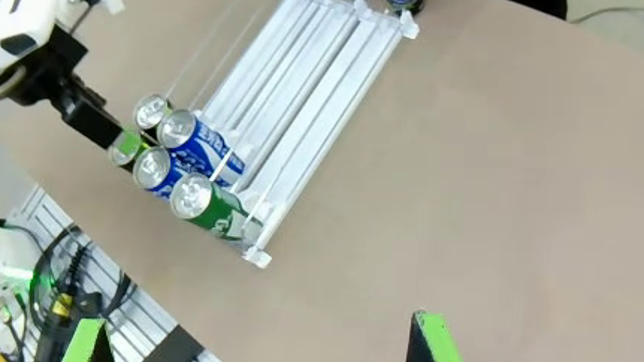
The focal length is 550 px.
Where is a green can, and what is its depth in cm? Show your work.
Position in the image: (203, 204)
Edge pixels: (207, 229), (226, 191)
Size in pixels = sqrt((226 - 207)^2 + (229 - 191)^2) = 42 px
Real size: about 4.6 cm
Distance = focal length * real size / size in pixels = 550 * 4.6 / 42 = 60.2 cm
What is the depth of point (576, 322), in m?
0.491
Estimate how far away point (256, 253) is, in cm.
66.6
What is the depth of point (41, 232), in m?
1.060
